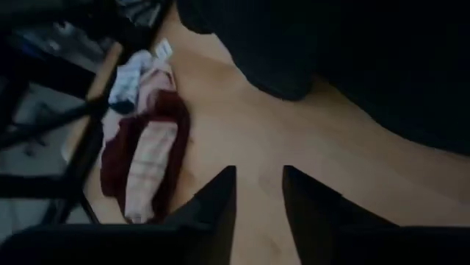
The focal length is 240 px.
Along the line the hand is pointing, how far ahead of the fingertips does the maroon garment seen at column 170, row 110 lie?
=> Around 28.1 centimeters to go.
Which way, and how far, should the hand shift sideways to be centered on the maroon garment?
=> Estimate: 11.7 centimeters to the left.
